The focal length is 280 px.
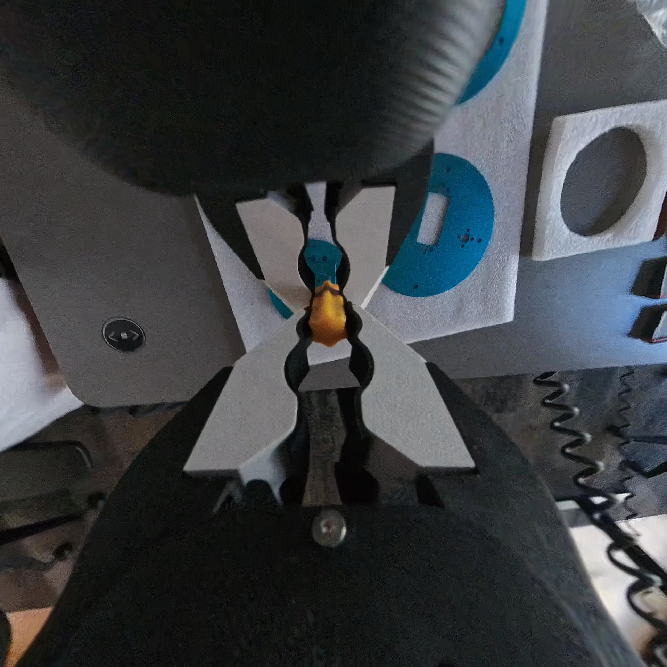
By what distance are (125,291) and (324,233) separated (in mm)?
179

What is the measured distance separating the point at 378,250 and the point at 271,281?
5.6 cm

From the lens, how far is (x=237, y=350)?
27.6 centimetres

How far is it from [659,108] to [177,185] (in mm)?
381

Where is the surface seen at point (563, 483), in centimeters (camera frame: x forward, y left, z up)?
(158.2, -130.3, -84.6)

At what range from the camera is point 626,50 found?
219 millimetres

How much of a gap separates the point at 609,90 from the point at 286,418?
1.179 feet

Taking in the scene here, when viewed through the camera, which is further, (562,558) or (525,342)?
(525,342)

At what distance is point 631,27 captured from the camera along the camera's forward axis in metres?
0.21

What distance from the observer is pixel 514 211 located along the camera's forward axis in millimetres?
255

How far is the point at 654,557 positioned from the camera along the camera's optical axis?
2.05 meters

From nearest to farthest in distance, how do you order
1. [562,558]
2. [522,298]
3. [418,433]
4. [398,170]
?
[562,558] < [418,433] < [398,170] < [522,298]

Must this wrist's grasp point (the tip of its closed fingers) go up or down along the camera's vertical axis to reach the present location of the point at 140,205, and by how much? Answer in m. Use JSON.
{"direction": "up", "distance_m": 0.087}

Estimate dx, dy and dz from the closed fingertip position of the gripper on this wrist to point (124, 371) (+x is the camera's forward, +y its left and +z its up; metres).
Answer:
(0.117, 0.200, -0.050)

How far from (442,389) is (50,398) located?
382 mm

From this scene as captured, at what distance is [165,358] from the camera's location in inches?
10.61

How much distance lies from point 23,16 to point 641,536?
119.16 inches

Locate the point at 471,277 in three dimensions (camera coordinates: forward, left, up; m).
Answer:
(0.276, -0.137, 0.056)

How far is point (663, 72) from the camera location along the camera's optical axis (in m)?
0.23

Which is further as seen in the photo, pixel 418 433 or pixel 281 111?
pixel 418 433

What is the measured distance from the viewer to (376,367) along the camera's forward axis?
0.09 m

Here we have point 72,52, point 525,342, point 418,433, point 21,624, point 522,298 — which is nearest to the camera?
point 72,52

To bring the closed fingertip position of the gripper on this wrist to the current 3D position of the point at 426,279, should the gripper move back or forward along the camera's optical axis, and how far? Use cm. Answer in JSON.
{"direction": "forward", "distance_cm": 11.6}

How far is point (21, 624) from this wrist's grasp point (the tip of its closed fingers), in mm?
2646

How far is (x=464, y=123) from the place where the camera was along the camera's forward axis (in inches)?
8.79

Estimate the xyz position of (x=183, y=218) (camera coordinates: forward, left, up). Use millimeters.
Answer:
(226, 121, 93)
